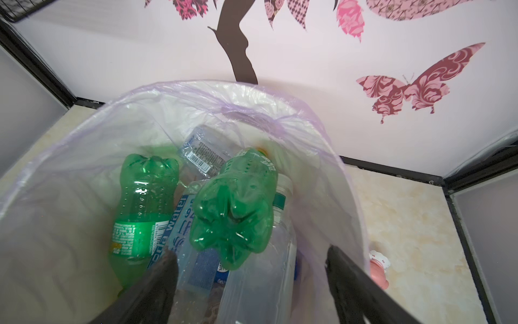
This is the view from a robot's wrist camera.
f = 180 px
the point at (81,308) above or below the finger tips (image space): below
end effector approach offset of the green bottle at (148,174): 12.3 cm
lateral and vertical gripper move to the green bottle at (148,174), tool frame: left 12.7 cm and down 2.9 cm
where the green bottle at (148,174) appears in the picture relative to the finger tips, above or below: above
